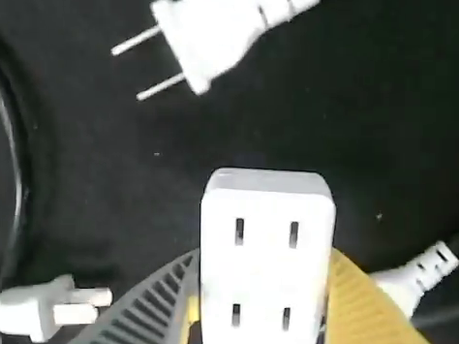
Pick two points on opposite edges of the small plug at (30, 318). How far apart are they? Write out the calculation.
True span ≈ 1.8 cm
Endpoints: (23, 287), (36, 342)
Span in the image = sqrt((36 - 23)^2 + (342 - 287)^2) = 57 px
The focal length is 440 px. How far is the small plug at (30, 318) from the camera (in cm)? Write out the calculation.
Distance from the camera = focal length * true span / span in the image = 440 * 1.8 / 57 = 13.9 cm
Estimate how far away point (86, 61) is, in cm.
12.4
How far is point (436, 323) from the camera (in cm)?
16.5
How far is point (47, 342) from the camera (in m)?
0.167
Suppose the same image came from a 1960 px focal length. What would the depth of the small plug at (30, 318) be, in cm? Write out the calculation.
Distance from the camera = focal length * true span / span in the image = 1960 * 1.8 / 57 = 61.9 cm
